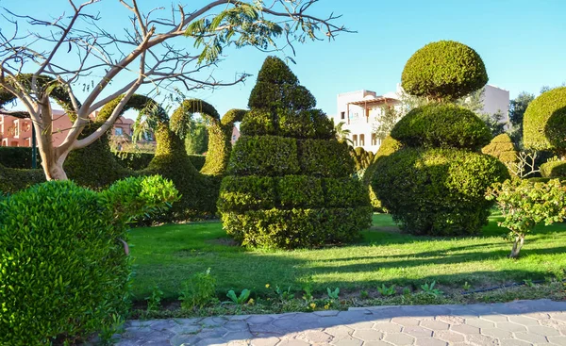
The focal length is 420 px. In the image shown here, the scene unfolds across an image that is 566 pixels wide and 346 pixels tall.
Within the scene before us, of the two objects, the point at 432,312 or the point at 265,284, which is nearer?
the point at 432,312

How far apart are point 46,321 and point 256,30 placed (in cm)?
466

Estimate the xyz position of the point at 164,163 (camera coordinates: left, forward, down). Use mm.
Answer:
(3571, 12680, -285)

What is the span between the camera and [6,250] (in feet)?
9.80

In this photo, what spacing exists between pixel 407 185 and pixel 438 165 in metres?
0.77

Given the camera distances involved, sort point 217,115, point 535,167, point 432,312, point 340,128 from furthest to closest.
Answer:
point 340,128
point 535,167
point 217,115
point 432,312

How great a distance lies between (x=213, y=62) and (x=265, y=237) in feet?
10.9

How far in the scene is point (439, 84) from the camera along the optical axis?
10148mm

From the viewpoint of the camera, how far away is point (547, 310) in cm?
437

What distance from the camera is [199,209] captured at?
44.2ft

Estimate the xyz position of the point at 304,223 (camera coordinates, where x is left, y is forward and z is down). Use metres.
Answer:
(-0.41, 8.05, 0.98)

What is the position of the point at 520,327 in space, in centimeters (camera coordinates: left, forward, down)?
(-219, 388, 143)

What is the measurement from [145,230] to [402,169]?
658 cm

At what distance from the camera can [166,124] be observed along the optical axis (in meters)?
12.7

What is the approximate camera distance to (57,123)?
23.8 m

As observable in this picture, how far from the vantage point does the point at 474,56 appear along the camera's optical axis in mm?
10125

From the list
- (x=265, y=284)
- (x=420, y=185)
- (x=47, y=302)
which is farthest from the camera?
(x=420, y=185)

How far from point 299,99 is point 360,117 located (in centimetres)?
3794

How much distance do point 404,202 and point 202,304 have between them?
6314 millimetres

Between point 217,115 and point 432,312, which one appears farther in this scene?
point 217,115

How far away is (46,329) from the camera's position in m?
3.09

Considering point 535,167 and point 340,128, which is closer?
point 535,167

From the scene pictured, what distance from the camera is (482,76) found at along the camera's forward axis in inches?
401
